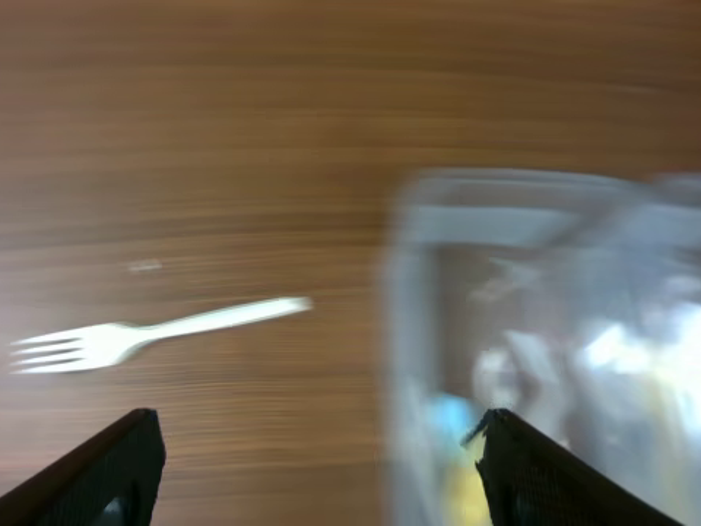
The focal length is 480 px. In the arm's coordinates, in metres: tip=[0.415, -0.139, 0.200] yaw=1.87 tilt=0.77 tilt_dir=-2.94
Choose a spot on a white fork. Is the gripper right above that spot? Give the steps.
White fork: at (151, 336)
Spot straight below the gripper: (293, 419)
Error right in the image ~ -0.093 m
Error up in the image ~ 0.049 m
Image right, in the arm's axes = (cos(yaw), sin(yaw)) = (cos(1.87), sin(1.87)) = (-0.295, 0.956)
Image up, in the arm's axes = (-sin(yaw), cos(yaw)) = (-0.956, -0.295)
Move = error right * image right + error up * image up = -0.093 * (-0.295, 0.956) + 0.049 * (-0.956, -0.295) = (-0.019, -0.103) m
New position = tip + move = (0.415, -0.139) + (-0.019, -0.103) = (0.396, -0.242) m
Distance to move = sqrt((-0.019)**2 + (-0.103)**2) = 0.105 m
Lined up (within 0.02 m)? 0.105 >= 0.02, so no
